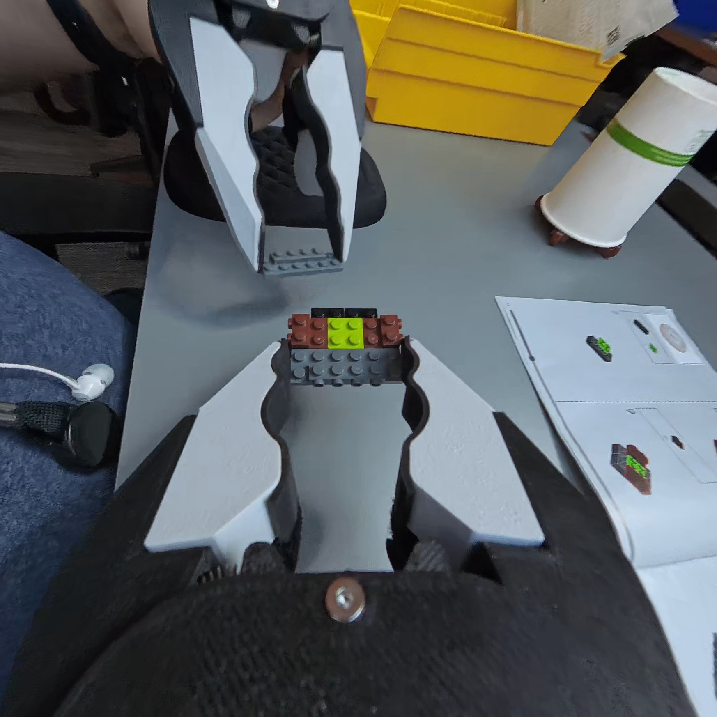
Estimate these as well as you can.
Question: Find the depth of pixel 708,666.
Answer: 156 millimetres

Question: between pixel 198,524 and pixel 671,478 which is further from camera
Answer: pixel 671,478

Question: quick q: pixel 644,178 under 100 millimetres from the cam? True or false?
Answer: false

